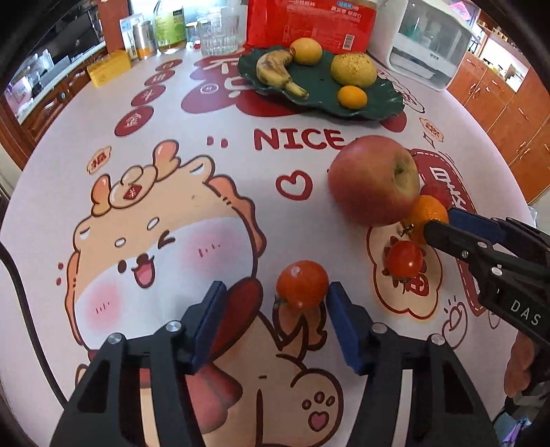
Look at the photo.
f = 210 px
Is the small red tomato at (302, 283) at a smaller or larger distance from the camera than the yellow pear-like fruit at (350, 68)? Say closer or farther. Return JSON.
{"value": "closer"}
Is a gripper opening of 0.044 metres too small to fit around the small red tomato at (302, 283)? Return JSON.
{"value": false}
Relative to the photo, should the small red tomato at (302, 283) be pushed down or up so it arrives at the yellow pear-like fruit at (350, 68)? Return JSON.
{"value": "up"}
